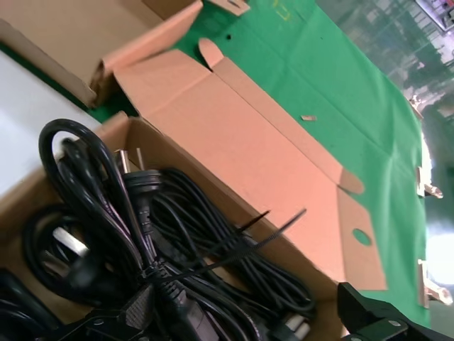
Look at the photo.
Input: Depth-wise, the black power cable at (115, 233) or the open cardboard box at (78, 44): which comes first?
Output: The black power cable
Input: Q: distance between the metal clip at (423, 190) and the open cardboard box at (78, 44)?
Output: 0.625 metres
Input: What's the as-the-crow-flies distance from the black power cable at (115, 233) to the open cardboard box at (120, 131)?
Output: 0.089 metres
